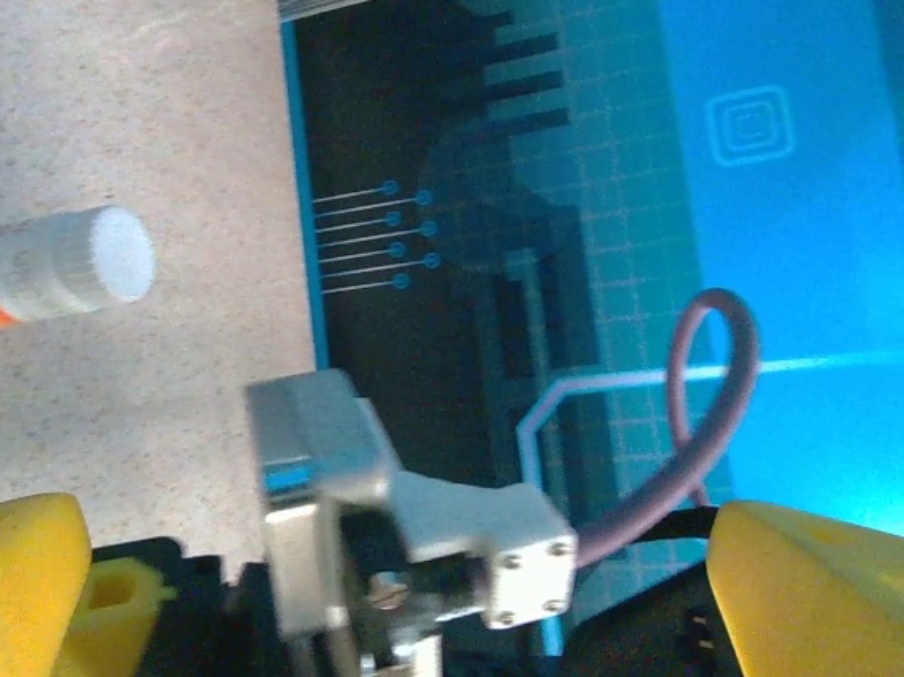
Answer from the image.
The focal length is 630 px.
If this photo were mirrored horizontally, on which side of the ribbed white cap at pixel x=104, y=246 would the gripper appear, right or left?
Left

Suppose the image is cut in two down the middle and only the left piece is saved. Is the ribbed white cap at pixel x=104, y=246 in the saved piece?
Yes

